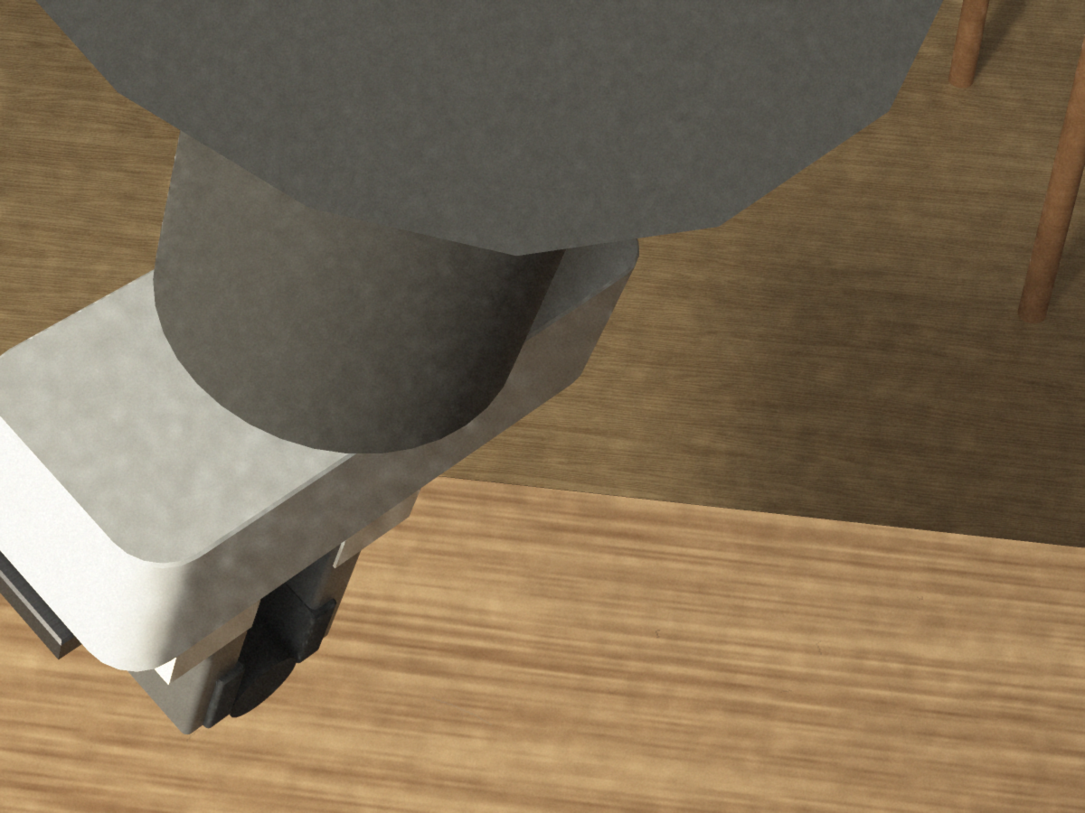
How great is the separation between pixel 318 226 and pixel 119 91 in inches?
2.22

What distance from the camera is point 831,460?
1.910 metres

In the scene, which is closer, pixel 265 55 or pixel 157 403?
pixel 265 55

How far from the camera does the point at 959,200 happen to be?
2.167 m

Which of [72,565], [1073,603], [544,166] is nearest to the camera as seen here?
[544,166]

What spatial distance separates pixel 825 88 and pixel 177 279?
0.141 metres

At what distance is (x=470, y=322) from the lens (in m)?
0.296

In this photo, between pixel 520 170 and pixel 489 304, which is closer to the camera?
pixel 520 170

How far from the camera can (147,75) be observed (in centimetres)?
21.9

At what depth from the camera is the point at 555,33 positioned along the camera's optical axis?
0.198m

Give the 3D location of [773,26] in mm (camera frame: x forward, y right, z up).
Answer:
(190, 21, 35)

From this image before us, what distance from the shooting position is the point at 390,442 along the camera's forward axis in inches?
12.47

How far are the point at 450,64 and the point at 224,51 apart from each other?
0.025m

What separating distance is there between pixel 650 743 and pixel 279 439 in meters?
0.479

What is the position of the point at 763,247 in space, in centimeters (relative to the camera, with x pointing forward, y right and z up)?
(211.3, 22.7, 16.3)

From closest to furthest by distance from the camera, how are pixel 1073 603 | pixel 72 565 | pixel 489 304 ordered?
1. pixel 489 304
2. pixel 72 565
3. pixel 1073 603

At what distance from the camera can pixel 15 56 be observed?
2.326 metres

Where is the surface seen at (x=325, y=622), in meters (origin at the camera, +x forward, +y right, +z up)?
(0.426, -0.045, -0.045)

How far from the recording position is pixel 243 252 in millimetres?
288

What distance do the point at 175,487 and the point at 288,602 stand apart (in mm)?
117

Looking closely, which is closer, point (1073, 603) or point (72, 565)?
point (72, 565)

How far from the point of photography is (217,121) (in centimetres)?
22.1

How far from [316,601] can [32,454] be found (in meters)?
0.119
